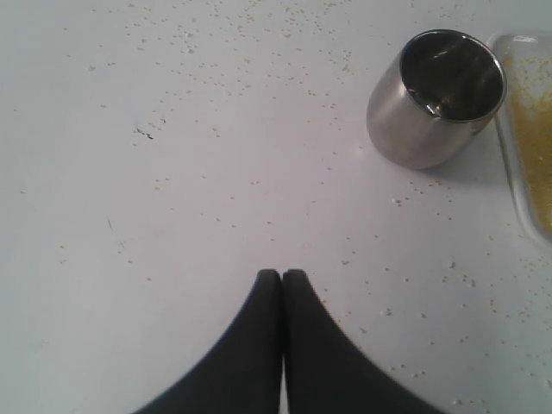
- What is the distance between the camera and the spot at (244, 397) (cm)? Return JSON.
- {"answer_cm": 6.2}
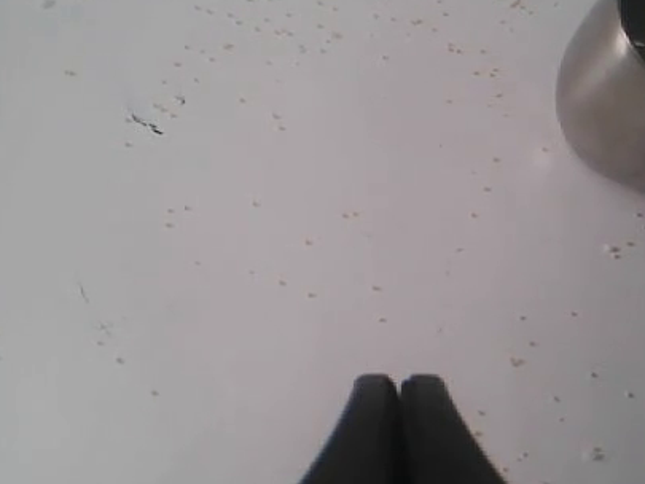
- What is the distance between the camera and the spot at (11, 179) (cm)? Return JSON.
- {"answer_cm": 29.6}
